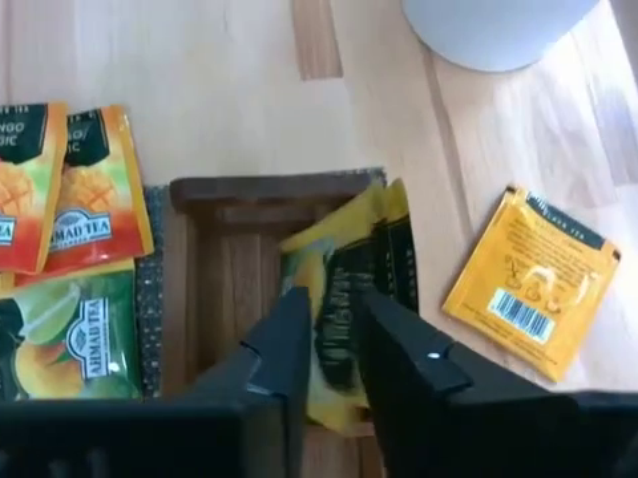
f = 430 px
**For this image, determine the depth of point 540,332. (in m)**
~0.202 m.

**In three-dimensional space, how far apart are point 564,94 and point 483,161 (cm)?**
~6.3 cm.

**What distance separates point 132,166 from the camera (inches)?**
~7.7 in.

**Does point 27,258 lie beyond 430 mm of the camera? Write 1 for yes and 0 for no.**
0

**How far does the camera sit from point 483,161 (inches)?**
~8.8 in.

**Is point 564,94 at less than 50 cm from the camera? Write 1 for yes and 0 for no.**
1

